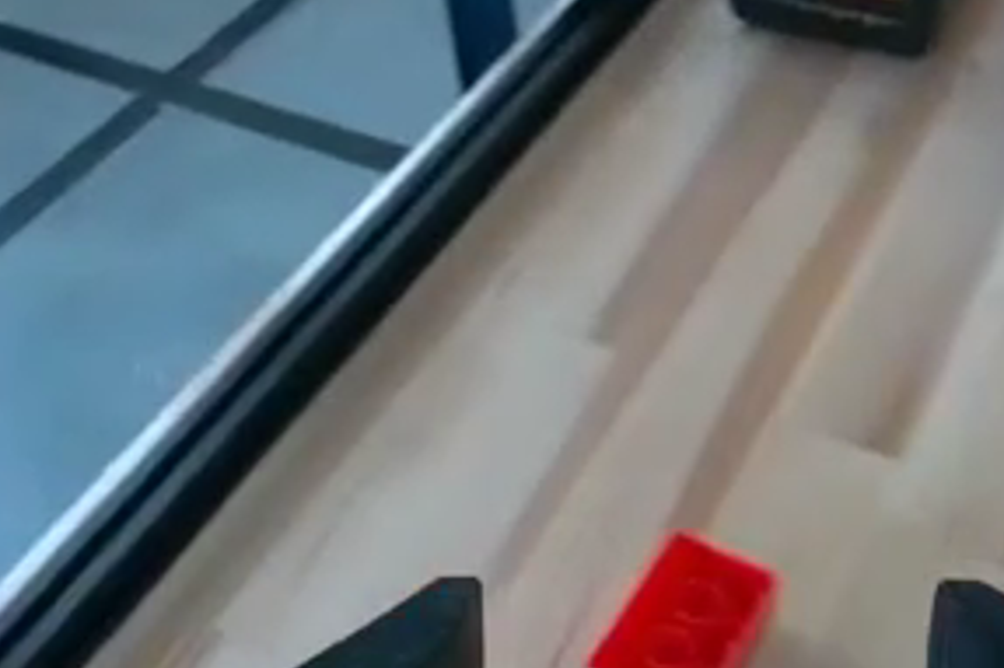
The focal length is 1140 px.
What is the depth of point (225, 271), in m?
1.744
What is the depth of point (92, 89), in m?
2.100
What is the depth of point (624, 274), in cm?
40.8
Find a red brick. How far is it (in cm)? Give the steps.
Pixel: (687, 631)
Endpoints: (632, 595), (744, 659)
Size in the image = sqrt((744 - 632)**2 + (659 - 595)**2) = 129 px
Real size ~ 3.4 cm
Depth = focal length * real size / size in the image = 1140 * 3.4 / 129 = 30.0 cm
